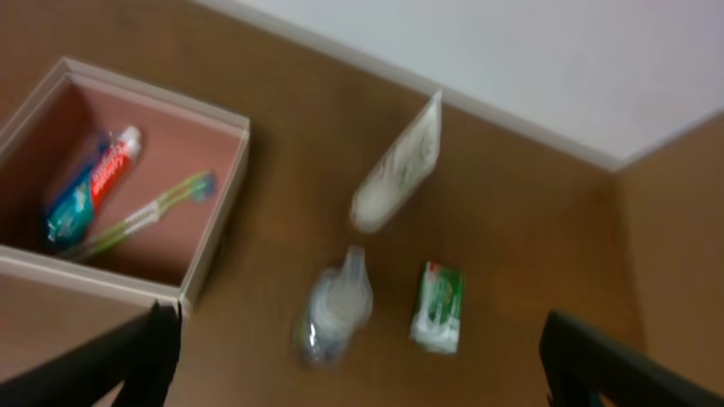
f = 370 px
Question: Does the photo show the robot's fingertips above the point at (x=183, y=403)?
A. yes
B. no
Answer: A. yes

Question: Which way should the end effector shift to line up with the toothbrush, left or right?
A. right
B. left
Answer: B. left

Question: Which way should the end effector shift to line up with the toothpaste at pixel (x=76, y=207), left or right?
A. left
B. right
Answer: A. left

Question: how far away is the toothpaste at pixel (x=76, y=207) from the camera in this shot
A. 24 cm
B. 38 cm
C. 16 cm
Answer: B. 38 cm

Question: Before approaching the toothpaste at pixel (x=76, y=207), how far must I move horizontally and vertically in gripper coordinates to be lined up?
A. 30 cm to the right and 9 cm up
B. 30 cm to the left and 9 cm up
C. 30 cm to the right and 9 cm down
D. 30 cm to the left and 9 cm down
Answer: D. 30 cm to the left and 9 cm down

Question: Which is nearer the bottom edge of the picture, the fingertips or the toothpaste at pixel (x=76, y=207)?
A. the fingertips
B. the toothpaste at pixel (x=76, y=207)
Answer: A. the fingertips

